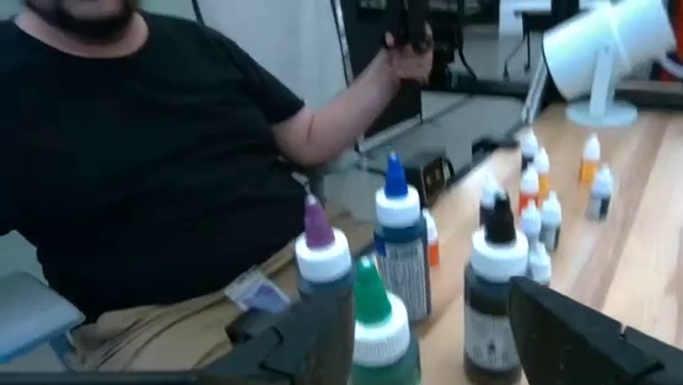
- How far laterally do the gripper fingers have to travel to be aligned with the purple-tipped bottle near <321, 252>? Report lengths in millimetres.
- left by 48 mm
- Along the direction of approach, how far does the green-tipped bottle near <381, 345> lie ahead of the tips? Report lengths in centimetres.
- 3.2 cm
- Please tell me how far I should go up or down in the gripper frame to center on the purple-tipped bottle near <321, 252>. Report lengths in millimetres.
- down by 29 mm
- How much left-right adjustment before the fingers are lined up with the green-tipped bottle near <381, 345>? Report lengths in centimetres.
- left by 1.6 cm
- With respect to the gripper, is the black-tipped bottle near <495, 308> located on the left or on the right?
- right
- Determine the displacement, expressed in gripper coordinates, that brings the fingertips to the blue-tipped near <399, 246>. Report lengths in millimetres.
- left by 8 mm, down by 45 mm and forward by 132 mm
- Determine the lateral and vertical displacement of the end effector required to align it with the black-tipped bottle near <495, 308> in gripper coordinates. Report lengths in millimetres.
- right by 40 mm and down by 55 mm
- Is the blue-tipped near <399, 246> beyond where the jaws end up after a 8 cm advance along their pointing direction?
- yes
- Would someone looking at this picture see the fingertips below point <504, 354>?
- no
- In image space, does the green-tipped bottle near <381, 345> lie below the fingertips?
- yes
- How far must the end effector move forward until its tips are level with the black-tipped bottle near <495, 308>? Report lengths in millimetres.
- 77 mm
